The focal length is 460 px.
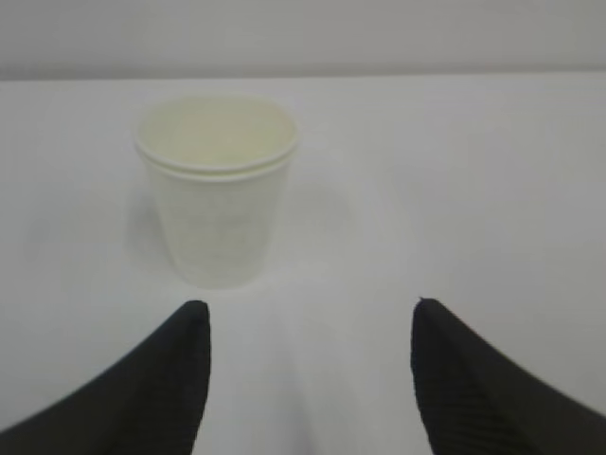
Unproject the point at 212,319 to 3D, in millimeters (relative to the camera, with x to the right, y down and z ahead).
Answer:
(-47, 56, 241)

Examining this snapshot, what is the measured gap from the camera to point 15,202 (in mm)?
297

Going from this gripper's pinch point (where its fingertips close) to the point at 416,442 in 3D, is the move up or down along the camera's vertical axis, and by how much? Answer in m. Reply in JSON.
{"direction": "down", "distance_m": 0.066}

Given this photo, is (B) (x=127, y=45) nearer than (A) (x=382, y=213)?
No

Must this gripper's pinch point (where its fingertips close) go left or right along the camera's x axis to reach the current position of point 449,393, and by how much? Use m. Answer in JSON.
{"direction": "right", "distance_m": 0.027}

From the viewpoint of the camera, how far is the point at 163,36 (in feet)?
1.451

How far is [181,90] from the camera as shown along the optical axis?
44.9 cm

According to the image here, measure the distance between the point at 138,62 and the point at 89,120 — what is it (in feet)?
0.318

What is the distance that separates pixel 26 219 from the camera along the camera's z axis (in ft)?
0.939

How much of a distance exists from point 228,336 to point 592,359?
0.188 m

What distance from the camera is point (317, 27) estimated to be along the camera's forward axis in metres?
0.469

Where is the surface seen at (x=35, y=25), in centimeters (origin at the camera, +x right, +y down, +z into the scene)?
(-23.4, -16.4, 41.2)

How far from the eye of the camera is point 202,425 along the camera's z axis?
196mm

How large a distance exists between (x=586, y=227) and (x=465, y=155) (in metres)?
0.108

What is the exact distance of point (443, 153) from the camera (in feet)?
1.309

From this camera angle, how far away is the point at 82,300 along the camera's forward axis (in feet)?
0.798

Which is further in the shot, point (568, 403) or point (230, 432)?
point (230, 432)

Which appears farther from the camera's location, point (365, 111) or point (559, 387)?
point (365, 111)

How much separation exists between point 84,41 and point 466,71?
1.333ft

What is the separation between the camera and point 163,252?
10.89 inches

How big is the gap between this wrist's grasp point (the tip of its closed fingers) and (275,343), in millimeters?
119

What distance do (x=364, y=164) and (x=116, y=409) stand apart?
1.048 ft

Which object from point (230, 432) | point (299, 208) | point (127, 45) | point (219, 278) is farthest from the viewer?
point (127, 45)

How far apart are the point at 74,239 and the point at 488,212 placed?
27.6cm

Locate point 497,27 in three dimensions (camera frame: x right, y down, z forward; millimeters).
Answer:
(213, -203, 515)

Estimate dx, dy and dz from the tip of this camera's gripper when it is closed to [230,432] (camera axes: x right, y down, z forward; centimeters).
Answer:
(-3.2, 6.0, 7.4)

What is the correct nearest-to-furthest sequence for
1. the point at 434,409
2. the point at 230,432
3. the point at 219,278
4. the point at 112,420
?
the point at 112,420 < the point at 434,409 < the point at 230,432 < the point at 219,278
